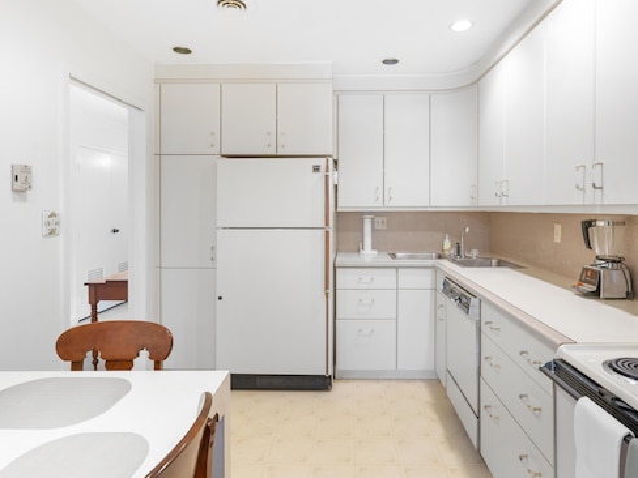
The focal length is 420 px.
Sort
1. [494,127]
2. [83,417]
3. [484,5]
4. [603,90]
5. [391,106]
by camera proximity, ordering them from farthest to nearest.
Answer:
[391,106] > [494,127] > [484,5] > [603,90] > [83,417]

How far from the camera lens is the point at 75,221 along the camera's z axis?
5.01 meters

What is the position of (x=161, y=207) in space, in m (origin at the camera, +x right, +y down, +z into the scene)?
(-1.16, -0.24, 3.28)

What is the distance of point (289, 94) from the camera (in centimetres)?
317

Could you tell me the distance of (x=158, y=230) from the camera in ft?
10.7

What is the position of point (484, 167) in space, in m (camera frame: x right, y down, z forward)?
(1.21, -0.52, 3.01)

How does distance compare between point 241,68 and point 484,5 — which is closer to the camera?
point 484,5

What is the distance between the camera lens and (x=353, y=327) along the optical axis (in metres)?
3.19

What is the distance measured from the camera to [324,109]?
10.3ft

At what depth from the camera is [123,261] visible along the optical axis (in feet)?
19.6

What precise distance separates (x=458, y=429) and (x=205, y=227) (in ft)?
7.29

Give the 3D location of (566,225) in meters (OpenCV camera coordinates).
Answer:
(1.46, -0.08, 2.39)

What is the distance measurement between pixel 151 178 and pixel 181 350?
4.29 feet

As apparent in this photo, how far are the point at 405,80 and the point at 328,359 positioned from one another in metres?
2.26

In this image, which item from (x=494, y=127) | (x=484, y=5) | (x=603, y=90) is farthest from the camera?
(x=494, y=127)

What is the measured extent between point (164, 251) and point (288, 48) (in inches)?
67.4

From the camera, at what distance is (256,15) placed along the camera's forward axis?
8.00 ft

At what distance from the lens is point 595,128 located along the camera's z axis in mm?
1548

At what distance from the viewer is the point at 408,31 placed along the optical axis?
8.49 ft

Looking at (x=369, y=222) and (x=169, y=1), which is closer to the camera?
(x=169, y=1)

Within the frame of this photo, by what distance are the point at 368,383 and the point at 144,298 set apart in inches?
69.1

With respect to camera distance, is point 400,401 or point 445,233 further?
point 445,233

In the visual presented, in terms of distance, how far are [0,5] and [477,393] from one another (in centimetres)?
274
